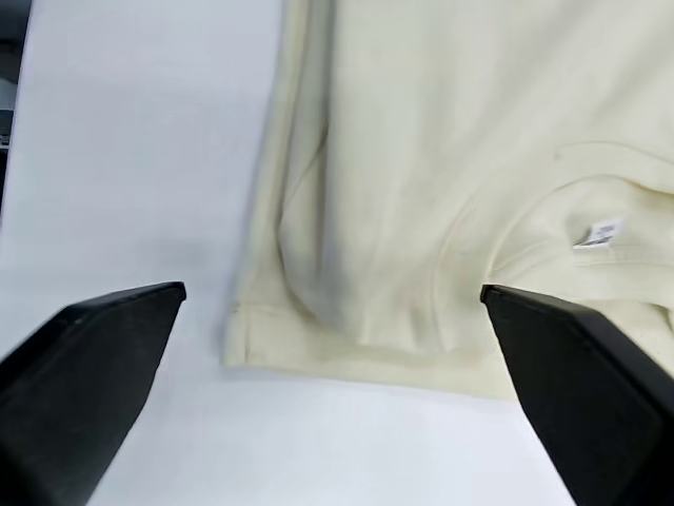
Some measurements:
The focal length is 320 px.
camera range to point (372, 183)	0.10 m
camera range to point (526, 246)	0.12 m
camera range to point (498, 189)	0.11 m
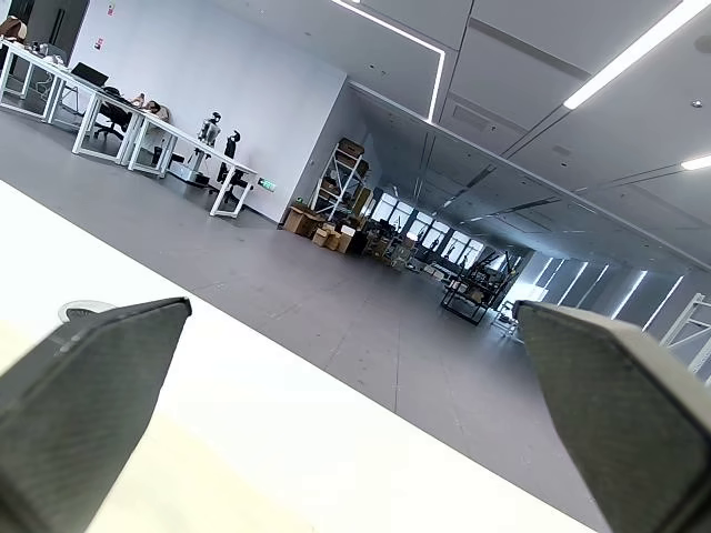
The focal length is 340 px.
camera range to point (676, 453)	0.05 m
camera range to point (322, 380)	0.39 m
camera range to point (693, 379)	0.05 m
